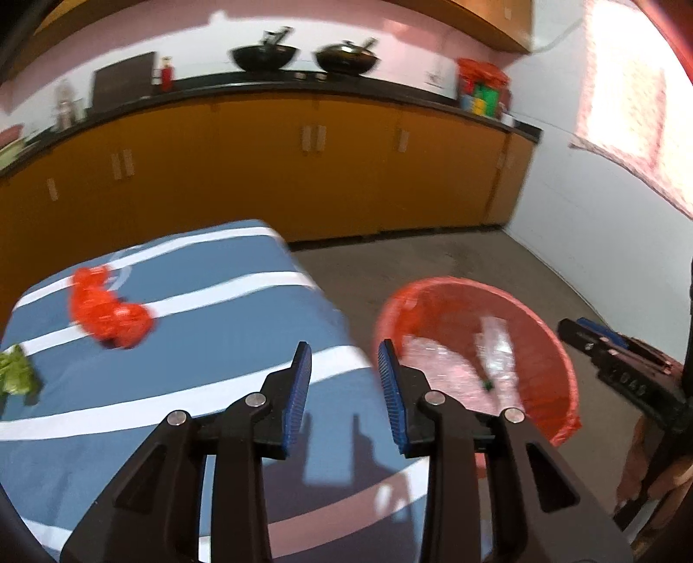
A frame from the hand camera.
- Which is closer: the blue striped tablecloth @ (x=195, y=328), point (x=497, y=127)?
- The blue striped tablecloth @ (x=195, y=328).
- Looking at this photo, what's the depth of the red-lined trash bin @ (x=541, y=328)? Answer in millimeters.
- 311 mm.
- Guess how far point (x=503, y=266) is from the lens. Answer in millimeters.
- 1377 mm.
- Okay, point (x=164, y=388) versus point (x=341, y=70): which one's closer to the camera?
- Point (x=164, y=388).
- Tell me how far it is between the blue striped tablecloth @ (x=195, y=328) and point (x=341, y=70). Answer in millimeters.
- 1262 mm.
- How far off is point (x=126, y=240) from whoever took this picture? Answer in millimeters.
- 835 mm.
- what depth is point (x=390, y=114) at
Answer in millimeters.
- 959 mm.
